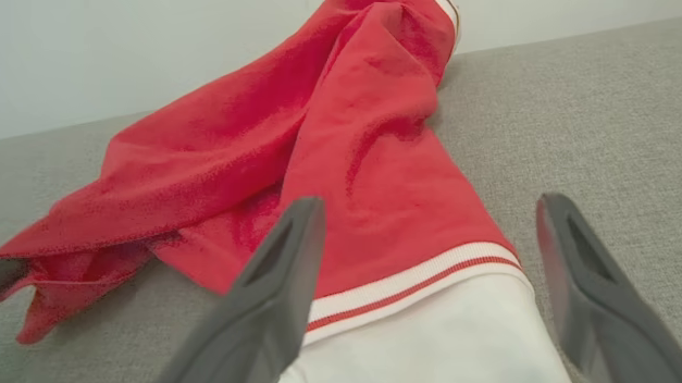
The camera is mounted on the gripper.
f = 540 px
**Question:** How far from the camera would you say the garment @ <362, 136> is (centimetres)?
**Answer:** roughly 27.0 cm

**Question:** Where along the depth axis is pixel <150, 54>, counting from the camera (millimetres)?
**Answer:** roughly 705 mm

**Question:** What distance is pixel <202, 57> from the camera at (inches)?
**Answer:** roughly 27.4 in

